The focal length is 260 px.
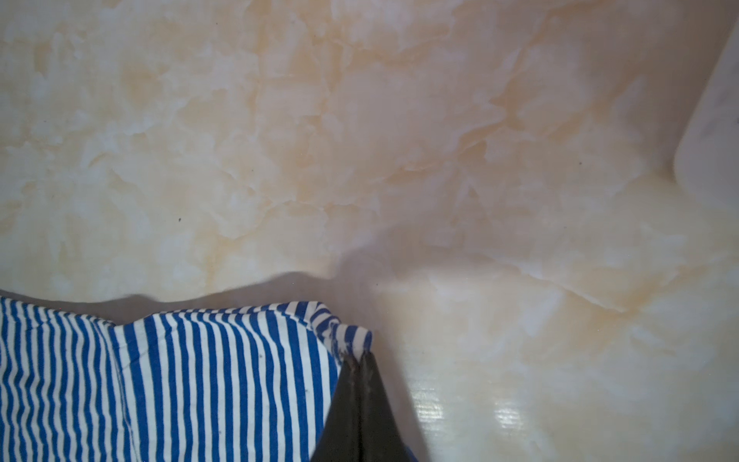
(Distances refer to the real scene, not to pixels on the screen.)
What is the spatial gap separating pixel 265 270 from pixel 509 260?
0.123 metres

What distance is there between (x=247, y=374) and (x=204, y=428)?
0.045 meters

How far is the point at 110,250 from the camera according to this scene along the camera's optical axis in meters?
0.156

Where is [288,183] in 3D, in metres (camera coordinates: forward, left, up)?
(0.136, 0.038, 0.018)

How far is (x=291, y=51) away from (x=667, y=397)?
0.754 ft

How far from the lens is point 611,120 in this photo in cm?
11.1

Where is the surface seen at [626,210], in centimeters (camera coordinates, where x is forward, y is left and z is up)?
(11.2, -11.6, 0.4)

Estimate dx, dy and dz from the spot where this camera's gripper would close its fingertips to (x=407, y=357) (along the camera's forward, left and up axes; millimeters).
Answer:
(37, -25, -14)

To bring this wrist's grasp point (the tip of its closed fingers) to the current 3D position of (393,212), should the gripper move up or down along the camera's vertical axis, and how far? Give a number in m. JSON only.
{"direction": "up", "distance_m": 0.055}

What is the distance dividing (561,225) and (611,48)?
0.237ft

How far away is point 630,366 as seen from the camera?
0.116 m

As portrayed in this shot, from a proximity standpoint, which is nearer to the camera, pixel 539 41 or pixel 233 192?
pixel 539 41

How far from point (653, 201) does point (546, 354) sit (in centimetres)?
7.7

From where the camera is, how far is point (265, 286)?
141mm

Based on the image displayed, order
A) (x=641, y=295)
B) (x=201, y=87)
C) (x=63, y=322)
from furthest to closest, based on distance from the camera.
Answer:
(x=63, y=322)
(x=201, y=87)
(x=641, y=295)

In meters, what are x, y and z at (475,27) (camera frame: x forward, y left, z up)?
(0.117, -0.053, 0.082)

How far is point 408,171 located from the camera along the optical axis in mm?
126

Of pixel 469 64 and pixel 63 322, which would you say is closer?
pixel 469 64

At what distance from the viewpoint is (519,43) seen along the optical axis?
11.5cm

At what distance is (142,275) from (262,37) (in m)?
0.144

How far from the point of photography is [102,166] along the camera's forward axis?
0.154 m

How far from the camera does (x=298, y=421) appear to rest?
141mm

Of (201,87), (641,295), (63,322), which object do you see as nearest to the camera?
(641,295)

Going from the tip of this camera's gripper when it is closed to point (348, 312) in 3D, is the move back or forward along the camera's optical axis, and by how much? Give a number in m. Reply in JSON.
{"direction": "forward", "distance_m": 0.041}

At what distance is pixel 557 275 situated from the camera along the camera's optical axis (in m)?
0.118

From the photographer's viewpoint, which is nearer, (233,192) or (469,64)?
(469,64)

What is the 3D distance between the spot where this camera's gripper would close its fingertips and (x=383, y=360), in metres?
0.045
